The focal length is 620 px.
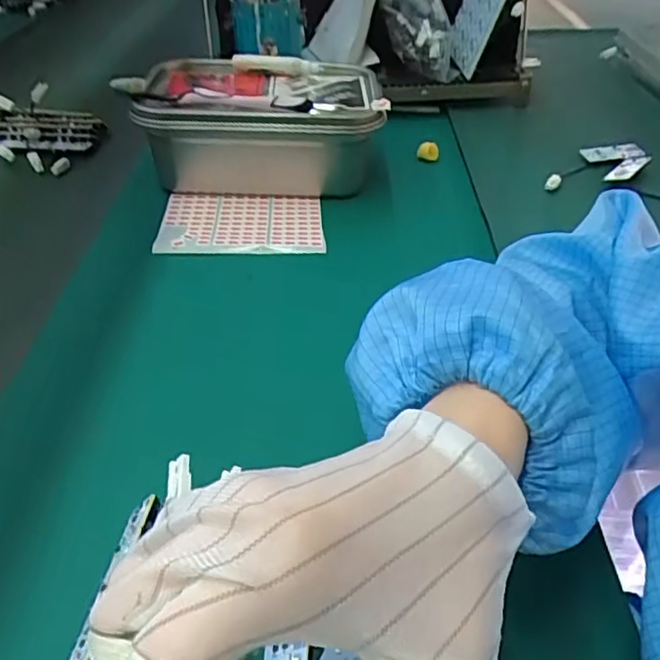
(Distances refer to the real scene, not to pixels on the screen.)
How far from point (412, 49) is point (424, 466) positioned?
74.8 centimetres

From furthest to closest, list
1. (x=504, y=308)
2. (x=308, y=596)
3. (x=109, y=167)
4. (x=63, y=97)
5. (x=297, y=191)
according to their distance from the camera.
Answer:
(x=63, y=97) → (x=109, y=167) → (x=297, y=191) → (x=504, y=308) → (x=308, y=596)

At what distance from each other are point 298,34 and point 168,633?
2.797 feet

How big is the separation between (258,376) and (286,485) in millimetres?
441

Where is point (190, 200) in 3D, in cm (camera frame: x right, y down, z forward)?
(-14.1, -13.1, 62.4)

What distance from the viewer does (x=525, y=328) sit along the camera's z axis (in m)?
0.226

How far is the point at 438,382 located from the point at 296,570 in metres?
0.113

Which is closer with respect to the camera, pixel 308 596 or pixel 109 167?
pixel 308 596

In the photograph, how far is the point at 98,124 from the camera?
748mm

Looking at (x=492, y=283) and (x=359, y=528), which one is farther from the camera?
(x=492, y=283)

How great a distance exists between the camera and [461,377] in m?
0.239

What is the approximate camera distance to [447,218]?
71.6 centimetres

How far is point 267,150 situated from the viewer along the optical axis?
1.891 ft

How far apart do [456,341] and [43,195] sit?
575mm

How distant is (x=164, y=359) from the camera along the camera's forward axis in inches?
23.11

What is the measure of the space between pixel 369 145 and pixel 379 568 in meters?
0.498

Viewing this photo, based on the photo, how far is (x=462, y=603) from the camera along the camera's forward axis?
6.32 inches

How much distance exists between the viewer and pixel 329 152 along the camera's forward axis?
587 millimetres

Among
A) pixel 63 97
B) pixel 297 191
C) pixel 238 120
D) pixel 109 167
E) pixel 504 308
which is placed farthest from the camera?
pixel 63 97

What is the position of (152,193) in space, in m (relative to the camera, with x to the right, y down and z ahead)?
(-0.183, -0.142, 0.638)

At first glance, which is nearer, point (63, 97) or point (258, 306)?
point (258, 306)

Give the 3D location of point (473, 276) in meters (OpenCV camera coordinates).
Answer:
(0.061, -0.023, 0.261)

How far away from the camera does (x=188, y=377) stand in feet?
1.959
